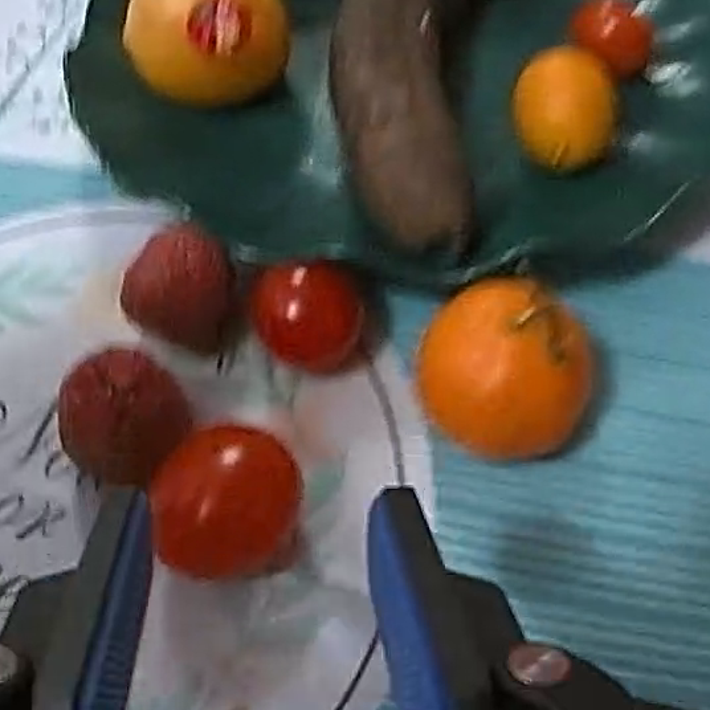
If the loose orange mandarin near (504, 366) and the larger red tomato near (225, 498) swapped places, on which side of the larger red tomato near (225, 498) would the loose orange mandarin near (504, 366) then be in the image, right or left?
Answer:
left
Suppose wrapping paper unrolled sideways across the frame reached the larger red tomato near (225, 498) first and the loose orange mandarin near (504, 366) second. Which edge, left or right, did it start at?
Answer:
left
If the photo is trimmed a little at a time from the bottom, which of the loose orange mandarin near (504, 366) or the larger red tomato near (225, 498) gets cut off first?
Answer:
the larger red tomato
